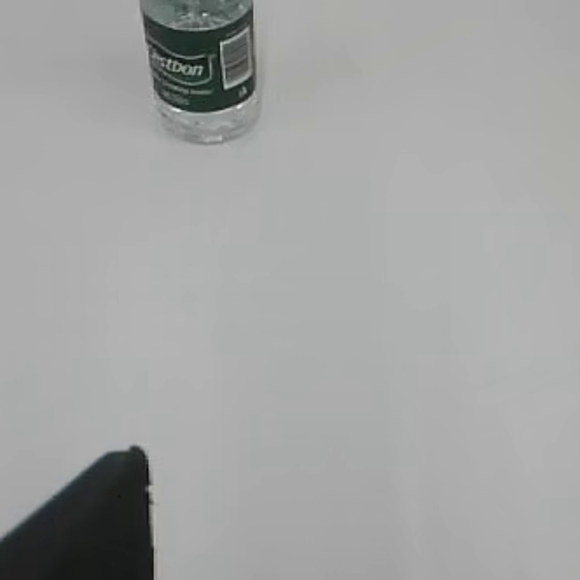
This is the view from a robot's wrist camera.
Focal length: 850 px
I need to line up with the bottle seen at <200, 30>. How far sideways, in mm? Centering the tool tip on the bottle seen at <200, 30> calls for a sideways translation of 74 mm left.
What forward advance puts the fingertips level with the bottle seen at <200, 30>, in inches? Depth-wise, along the approach, the bottle seen at <200, 30> lies in front of the fingers by 13.0 in.
